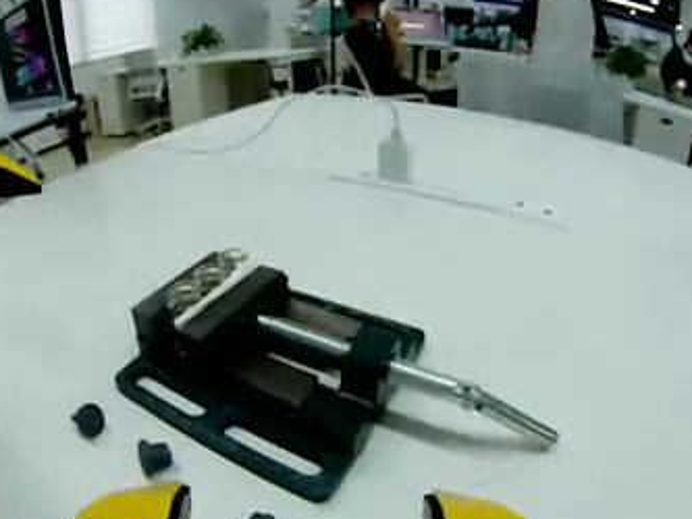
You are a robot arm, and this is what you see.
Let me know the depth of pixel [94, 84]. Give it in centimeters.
approximately 411.6 cm
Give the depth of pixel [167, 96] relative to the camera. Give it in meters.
approximately 3.920 m
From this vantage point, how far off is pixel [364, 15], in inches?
approximately 86.1 in
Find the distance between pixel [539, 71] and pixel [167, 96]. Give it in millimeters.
approximately 3875 mm
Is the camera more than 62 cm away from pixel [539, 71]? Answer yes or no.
yes
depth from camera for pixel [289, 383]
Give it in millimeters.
approximately 217 mm
